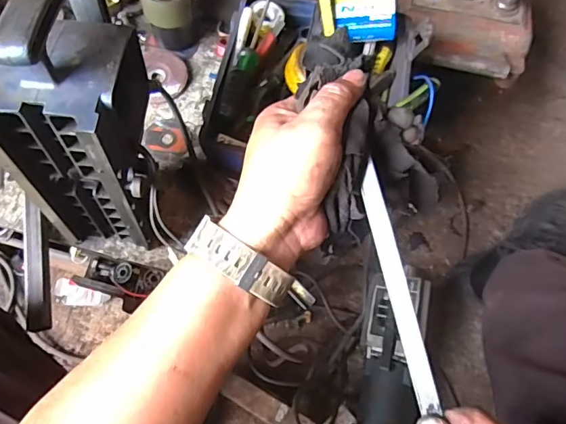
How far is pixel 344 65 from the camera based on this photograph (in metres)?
0.324

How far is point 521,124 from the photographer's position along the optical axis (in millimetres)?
1041

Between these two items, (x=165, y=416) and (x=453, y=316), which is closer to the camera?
(x=165, y=416)

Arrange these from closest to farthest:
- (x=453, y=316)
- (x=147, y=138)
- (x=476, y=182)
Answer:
(x=147, y=138)
(x=453, y=316)
(x=476, y=182)

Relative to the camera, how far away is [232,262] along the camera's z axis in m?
0.286

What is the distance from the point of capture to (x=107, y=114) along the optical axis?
0.340 metres

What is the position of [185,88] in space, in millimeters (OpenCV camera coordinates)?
(-144, -181, 658)

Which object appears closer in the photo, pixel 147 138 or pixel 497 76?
pixel 147 138

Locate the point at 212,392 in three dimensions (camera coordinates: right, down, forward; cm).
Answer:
(-4.5, 11.3, 29.5)

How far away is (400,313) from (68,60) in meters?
0.304

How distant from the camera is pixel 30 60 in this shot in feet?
0.951

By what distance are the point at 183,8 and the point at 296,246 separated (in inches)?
17.77

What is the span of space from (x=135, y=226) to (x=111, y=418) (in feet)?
0.819

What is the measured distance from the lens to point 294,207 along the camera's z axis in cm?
29.3

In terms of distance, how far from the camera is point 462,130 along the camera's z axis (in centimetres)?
102.0

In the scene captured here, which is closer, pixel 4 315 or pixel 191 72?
pixel 4 315

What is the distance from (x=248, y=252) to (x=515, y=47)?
65.4 centimetres

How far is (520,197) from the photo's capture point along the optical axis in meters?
0.972

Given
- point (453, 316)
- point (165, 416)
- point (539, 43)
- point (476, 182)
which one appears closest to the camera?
point (165, 416)

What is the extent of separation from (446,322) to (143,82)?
0.654 metres

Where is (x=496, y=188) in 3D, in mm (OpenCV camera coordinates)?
(406, -49, 976)

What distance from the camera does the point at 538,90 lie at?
42.53 inches

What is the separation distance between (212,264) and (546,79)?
105.9 centimetres
